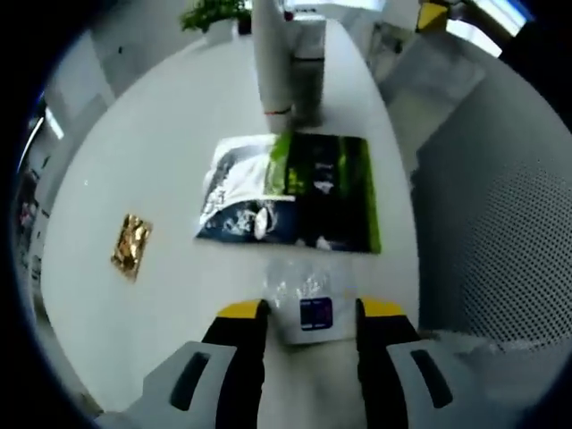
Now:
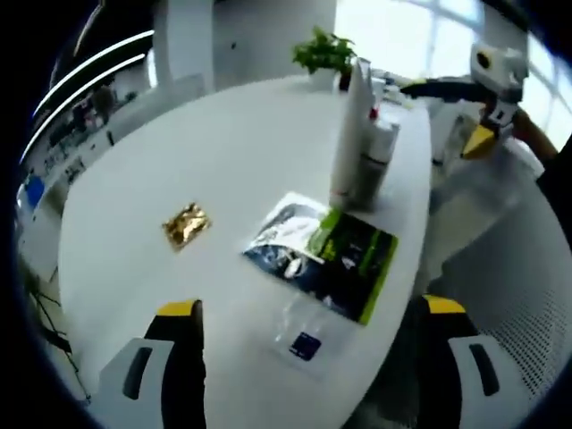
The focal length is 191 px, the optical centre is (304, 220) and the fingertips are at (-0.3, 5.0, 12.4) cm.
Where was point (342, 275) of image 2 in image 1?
[324, 204]
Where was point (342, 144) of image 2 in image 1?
[264, 57]
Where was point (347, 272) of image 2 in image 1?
[327, 197]
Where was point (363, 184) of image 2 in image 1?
[302, 95]
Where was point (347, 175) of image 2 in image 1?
[280, 90]
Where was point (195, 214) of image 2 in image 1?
[132, 224]
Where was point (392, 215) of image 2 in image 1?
[348, 117]
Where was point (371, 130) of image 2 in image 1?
[291, 28]
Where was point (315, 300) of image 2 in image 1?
[308, 249]
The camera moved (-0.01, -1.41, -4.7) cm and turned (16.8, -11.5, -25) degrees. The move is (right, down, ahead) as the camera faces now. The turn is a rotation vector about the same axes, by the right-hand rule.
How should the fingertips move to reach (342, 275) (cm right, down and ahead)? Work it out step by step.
Match in image 1: (324, 204)
Lens distortion: too large to triangulate
Estimated depth ≈ 18.8 cm
Right of the camera ≈ 3.9 cm
Down from the camera ≈ 5.7 cm
From the fingertips = (right, down, depth) - fingertips = (3.9, 5.7, 18.8) - (-0.3, 5.0, 12.4) = (4.2, 0.7, 6.4) cm
Between the fingers? no
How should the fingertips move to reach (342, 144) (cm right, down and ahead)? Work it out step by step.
Match in image 1: (264, 57)
Lens distortion: too large to triangulate
Estimated depth ≈ 17.9 cm
Right of the camera ≈ 3.8 cm
Down from the camera ≈ -7.6 cm
From the fingertips = (right, down, depth) - fingertips = (3.8, -7.6, 17.9) - (-0.3, 5.0, 12.4) = (4.1, -12.6, 5.5) cm
Between the fingers? no
